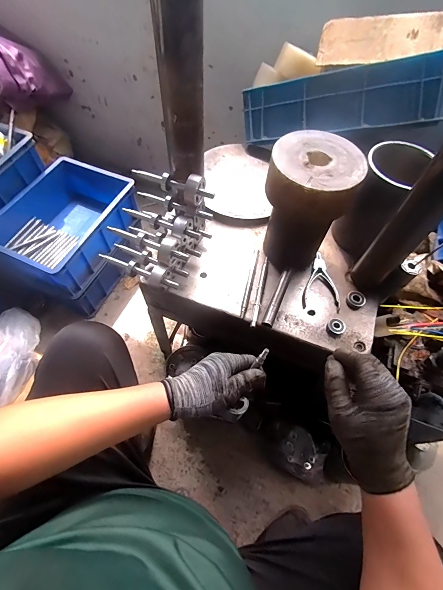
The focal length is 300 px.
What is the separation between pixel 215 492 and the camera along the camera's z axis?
79.6 cm

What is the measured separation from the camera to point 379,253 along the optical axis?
54.1 centimetres

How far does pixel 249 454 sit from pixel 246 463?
25mm

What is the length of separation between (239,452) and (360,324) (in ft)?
1.698

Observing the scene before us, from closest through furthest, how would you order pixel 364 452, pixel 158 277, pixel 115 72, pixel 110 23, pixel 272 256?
pixel 364 452
pixel 158 277
pixel 272 256
pixel 110 23
pixel 115 72

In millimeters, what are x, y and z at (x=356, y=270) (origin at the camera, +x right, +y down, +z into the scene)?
(273, -49, 609)

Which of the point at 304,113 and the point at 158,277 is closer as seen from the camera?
the point at 158,277

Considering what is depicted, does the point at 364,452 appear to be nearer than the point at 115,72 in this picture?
Yes

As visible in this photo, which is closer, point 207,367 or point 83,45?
point 207,367

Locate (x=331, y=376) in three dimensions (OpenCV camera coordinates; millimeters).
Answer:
(131, 97, 358)

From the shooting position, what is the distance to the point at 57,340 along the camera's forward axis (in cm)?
49.9

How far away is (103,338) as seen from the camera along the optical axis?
521 millimetres

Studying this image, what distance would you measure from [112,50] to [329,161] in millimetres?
959

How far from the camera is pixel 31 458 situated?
0.335 metres

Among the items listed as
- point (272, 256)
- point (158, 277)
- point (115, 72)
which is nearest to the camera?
point (158, 277)

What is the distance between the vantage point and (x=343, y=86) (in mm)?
631

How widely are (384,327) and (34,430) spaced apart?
0.654m

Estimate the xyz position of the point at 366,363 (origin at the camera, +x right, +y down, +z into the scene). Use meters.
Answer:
(0.166, 0.079, 0.344)

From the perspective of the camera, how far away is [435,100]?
57.7 cm

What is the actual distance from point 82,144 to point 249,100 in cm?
93.3

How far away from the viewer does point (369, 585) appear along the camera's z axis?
32.9cm

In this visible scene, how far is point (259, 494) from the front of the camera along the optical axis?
31.41 inches

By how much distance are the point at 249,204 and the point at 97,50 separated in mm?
844
